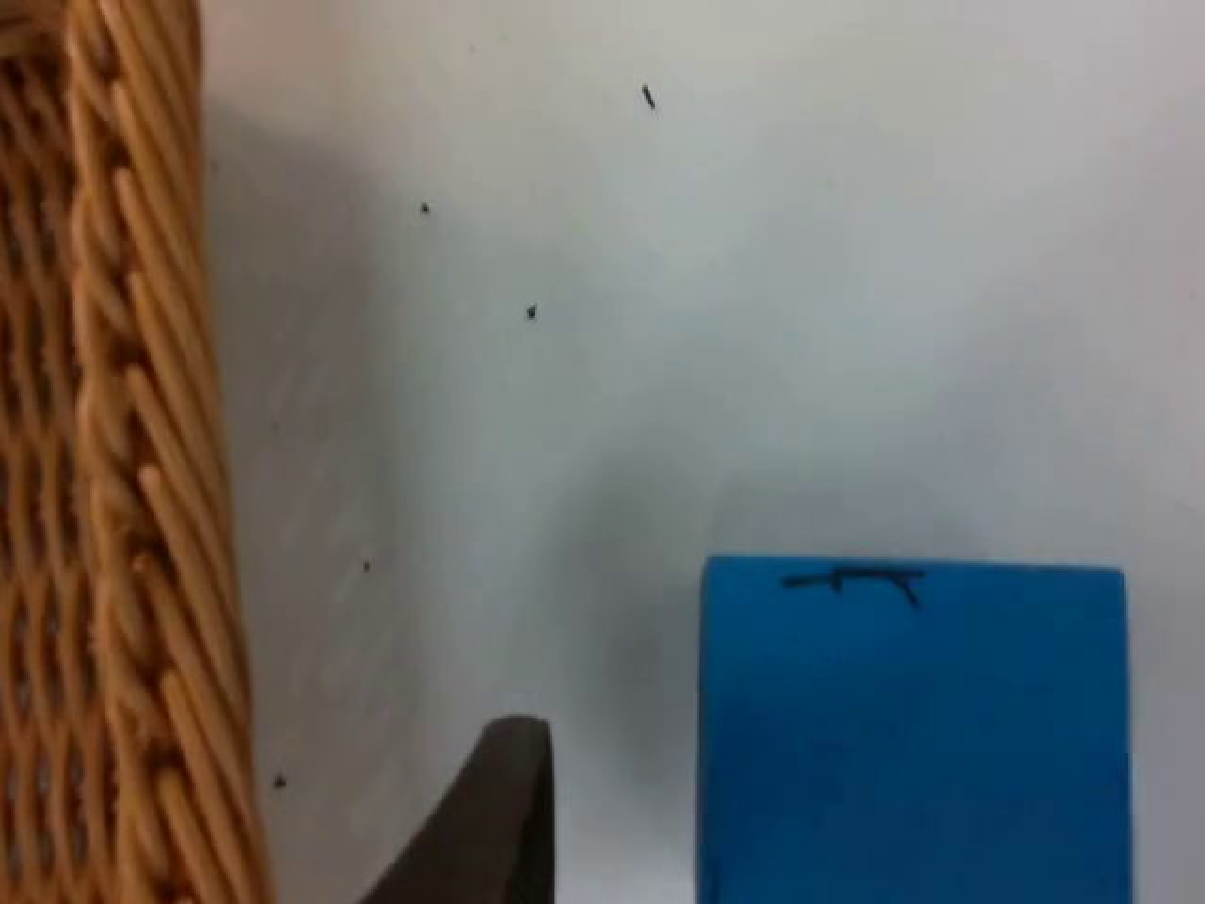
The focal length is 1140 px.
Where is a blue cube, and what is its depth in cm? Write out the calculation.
Location: (912, 735)
Edges: (699, 729), (1128, 729)
Span in pixels = 1128 - 699 = 429 px
Real span ≈ 5.0 cm
Depth = focal length * real span / span in pixels = 1140 * 5.0 / 429 = 13.3 cm
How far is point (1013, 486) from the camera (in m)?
0.191
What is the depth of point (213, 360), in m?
0.142
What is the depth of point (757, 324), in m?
0.199
